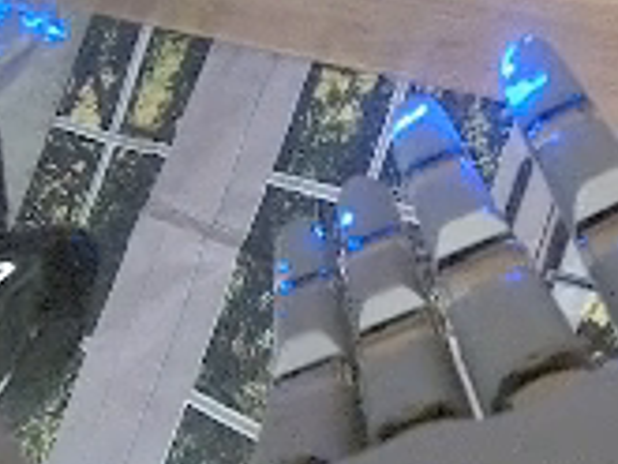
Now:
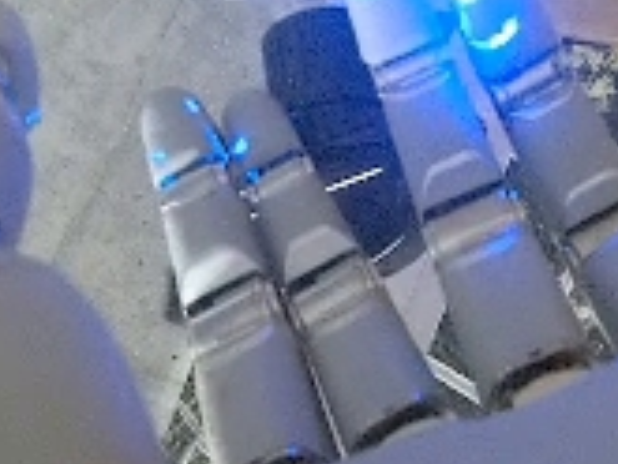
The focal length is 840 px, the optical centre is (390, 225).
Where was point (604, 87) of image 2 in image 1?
[351, 111]
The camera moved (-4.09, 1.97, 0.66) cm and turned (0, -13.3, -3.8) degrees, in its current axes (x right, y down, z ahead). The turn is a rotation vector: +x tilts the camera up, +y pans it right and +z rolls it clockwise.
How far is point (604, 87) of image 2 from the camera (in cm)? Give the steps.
Match in image 1: (351, 111)
Lens distortion: small, but non-square pixels can throw off triangulation
Depth ≈ 71.9 cm
